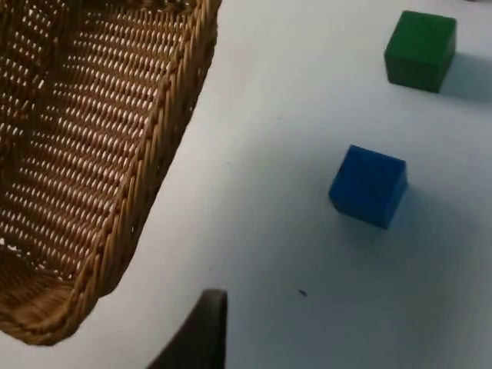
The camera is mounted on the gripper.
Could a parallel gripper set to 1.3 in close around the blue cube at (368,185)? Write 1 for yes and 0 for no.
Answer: 0
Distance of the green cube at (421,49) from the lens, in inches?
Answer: Depth: 16.8 in.
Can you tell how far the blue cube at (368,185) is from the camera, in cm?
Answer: Looks like 39.6 cm.
